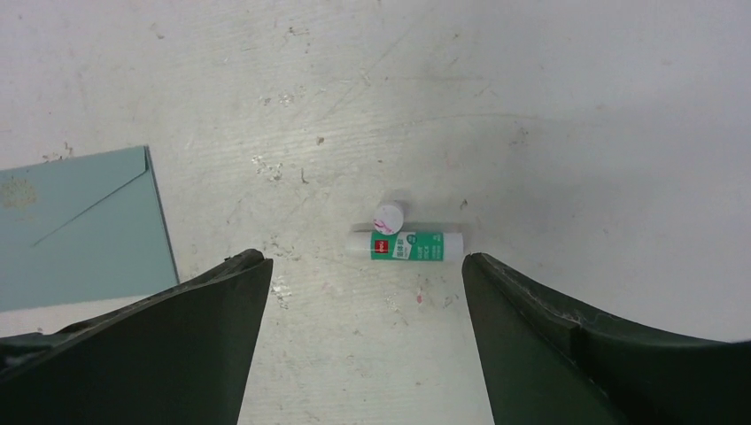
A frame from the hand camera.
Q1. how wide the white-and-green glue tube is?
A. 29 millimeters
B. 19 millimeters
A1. B

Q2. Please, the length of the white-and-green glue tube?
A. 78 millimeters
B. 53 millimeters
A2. A

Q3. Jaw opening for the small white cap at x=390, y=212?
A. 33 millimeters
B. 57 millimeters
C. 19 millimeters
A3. C

